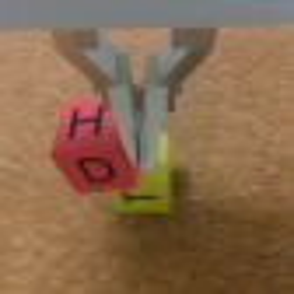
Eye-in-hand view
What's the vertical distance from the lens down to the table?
198 millimetres.
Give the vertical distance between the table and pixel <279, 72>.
0 millimetres.
